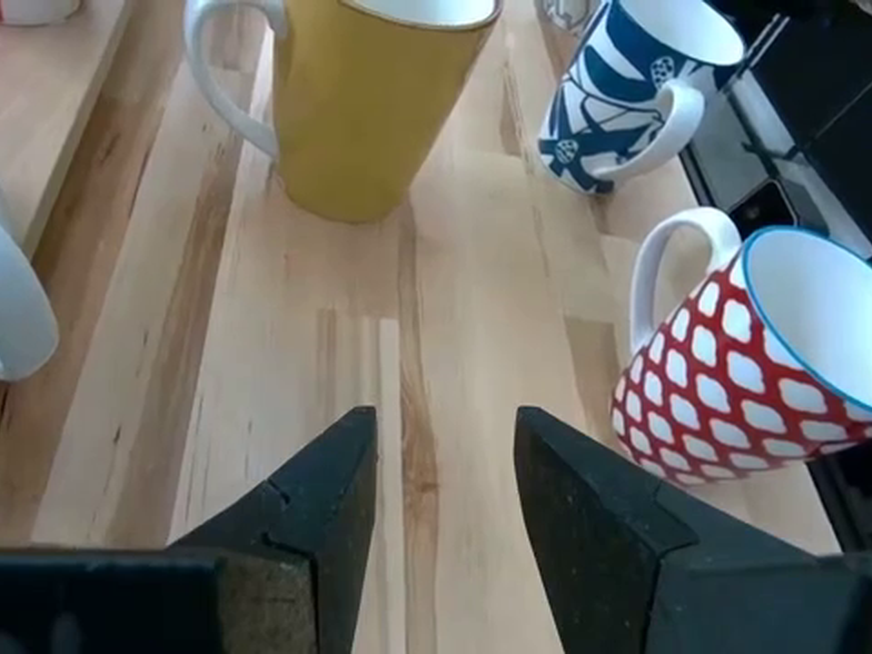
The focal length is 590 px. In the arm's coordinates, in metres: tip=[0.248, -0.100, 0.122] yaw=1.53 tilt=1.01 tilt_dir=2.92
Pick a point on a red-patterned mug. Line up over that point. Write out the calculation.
Red-patterned mug: at (776, 364)
Spot straight below the gripper: (328, 593)
Offset right in the image: about 0.134 m
Offset up in the image: about 0.060 m
Image right, in the arm's axes = (cos(yaw), sin(yaw)) = (cos(1.53), sin(1.53)) = (0.041, 0.999)
Image up, in the arm's axes = (-sin(yaw), cos(yaw)) = (-0.999, 0.041)
Move = offset right * image right + offset up * image up = 0.134 * (0.041, 0.999) + 0.060 * (-0.999, 0.041) = (-0.054, 0.136) m
Goal = tip + move = (0.248, -0.100) + (-0.054, 0.136) = (0.194, 0.036) m
Distance to move = sqrt((-0.054)^2 + 0.136^2) = 0.146 m
Lined up before the move (within 0.02 m)? 0.146 >= 0.02, so no
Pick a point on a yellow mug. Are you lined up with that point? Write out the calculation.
Yellow mug: at (358, 91)
Spot straight below the gripper: (328, 593)
Offset right in the image: about -0.016 m (measured in the arm's xy plane; from this camera angle, the point appears right of the landing spot)
Offset up in the image: about 0.172 m
Image right, in the arm's axes = (cos(yaw), sin(yaw)) = (cos(1.53), sin(1.53)) = (0.041, 0.999)
Image up, in the arm's axes = (-sin(yaw), cos(yaw)) = (-0.999, 0.041)
Move = offset right * image right + offset up * image up = -0.016 * (0.041, 0.999) + 0.172 * (-0.999, 0.041) = (-0.172, -0.009) m
Goal = tip + move = (0.248, -0.100) + (-0.172, -0.009) = (0.076, -0.109) m
Distance to move = sqrt((-0.172)^2 + (-0.009)^2) = 0.172 m
Lined up (within 0.02 m)? 0.172 >= 0.02, so no
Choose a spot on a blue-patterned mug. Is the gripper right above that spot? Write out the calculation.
Blue-patterned mug: at (625, 91)
Spot straight below the gripper: (328, 593)
Offset right in the image: about 0.131 m
Offset up in the image: about 0.246 m
Image right, in the arm's axes = (cos(yaw), sin(yaw)) = (cos(1.53), sin(1.53)) = (0.041, 0.999)
Image up, in the arm's axes = (-sin(yaw), cos(yaw)) = (-0.999, 0.041)
Move = offset right * image right + offset up * image up = 0.131 * (0.041, 0.999) + 0.246 * (-0.999, 0.041) = (-0.240, 0.141) m
Goal = tip + move = (0.248, -0.100) + (-0.240, 0.141) = (0.008, 0.041) m
Distance to move = sqrt((-0.240)^2 + 0.141^2) = 0.278 m
Lined up (within 0.02 m)? 0.278 >= 0.02, so no
